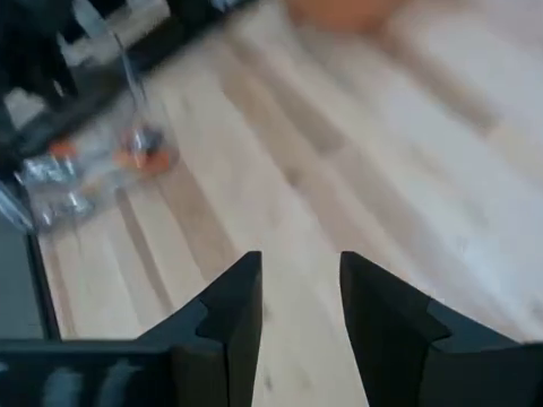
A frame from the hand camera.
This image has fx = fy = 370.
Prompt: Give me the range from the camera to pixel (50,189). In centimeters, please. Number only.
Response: 50.9

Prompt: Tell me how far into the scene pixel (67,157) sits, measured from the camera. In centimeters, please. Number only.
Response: 53.0

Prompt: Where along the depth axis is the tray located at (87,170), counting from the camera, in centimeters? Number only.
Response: 50.4

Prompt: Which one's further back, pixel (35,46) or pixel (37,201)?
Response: pixel (37,201)

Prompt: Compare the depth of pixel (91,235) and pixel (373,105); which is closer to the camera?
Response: pixel (373,105)

